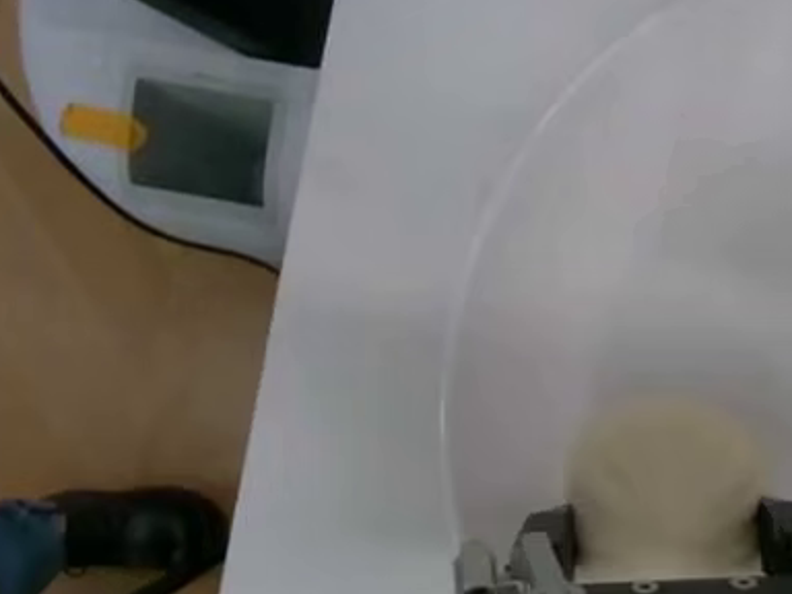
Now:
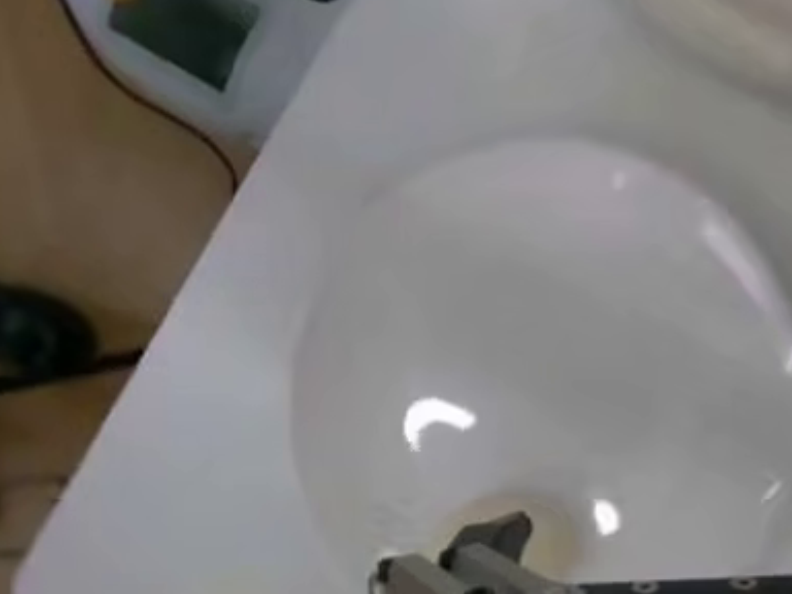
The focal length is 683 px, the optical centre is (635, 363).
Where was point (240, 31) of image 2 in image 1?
[260, 137]
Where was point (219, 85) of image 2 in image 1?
[257, 201]
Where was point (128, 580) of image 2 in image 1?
out of view
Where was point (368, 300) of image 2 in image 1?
[539, 350]
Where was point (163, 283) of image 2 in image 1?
hidden
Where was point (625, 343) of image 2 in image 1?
out of view
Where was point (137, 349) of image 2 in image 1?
hidden
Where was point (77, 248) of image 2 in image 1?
[178, 431]
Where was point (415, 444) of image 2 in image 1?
hidden
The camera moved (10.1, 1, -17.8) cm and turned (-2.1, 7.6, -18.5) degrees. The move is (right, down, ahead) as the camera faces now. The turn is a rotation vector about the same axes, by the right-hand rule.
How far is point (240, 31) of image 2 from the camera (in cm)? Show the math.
Match in image 1: (260, 137)
Lens distortion: small
Corrected for the turn = (260, 137) rotated by (2.1, -7.6, 18.5) degrees = (234, -44)
Shift in y = -44 − 31 = -75 px
Pixels from centre = -44 − 363 = -407 px
Depth = (focal length × move down − pixels from centre × move ahead) / shift = (683 × 1 − (-407) × (-17.8)) / (-75) = (683 − 7244.6) / (-75) = -6561.6 / (-75) = 87.5 cm
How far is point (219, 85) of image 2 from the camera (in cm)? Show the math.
Match in image 1: (257, 201)
Lens distortion: small
Corrected for the turn = (257, 201) rotated by (2.1, -7.6, 18.5) degrees = (209, 22)
Shift in y = 22 − 85 = -63 px
Pixels from centre = 22 − 363 = -341 px
Depth = (focal length × move down − pixels from centre × move ahead) / shift = (683 × 1 − (-341) × (-17.8)) / (-63) = (683 − 6069.8) / (-63) = -5386.8 / (-63) = 85.5 cm
